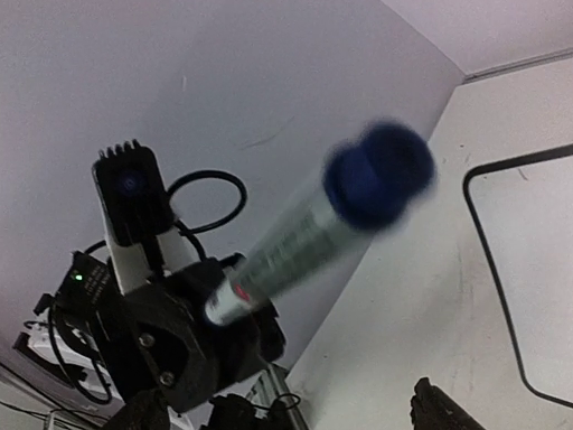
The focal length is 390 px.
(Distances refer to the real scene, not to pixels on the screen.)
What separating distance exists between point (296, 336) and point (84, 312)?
544mm

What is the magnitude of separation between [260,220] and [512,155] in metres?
0.44

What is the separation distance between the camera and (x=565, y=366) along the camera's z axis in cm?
22.2

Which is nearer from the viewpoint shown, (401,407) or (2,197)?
(401,407)

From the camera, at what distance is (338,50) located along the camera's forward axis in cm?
69.5

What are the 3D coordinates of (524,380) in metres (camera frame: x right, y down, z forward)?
(0.208, 0.144, 0.271)

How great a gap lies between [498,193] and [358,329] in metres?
0.43

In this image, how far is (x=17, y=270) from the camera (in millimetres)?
602

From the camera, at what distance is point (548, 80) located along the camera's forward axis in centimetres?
47.5

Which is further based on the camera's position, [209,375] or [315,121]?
[315,121]

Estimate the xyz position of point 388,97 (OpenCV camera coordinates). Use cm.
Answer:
(20.5, -23.4, 73.1)

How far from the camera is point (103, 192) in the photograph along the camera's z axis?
7.44 inches

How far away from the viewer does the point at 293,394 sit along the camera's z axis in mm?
637

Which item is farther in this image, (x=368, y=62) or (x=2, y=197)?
(x=368, y=62)

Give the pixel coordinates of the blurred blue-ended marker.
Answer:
(311, 228)

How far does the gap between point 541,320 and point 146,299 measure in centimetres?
26.4

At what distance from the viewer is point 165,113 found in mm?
637

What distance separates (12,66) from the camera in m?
0.55
